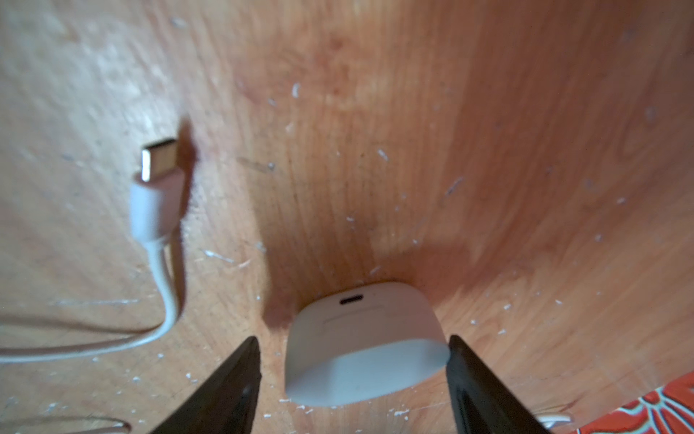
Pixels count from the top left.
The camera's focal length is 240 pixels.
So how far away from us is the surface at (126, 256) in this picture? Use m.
roughly 0.071 m
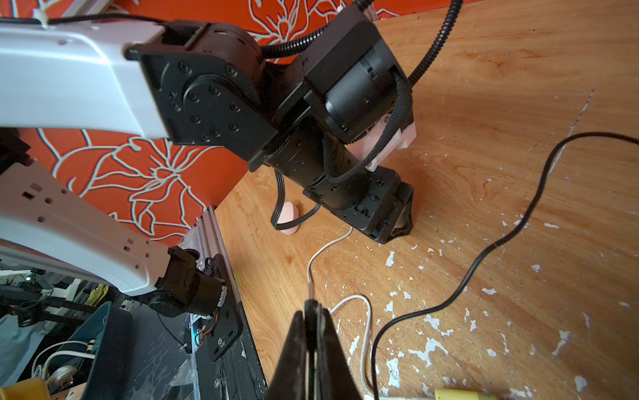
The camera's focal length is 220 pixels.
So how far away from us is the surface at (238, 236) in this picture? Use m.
roughly 0.520 m
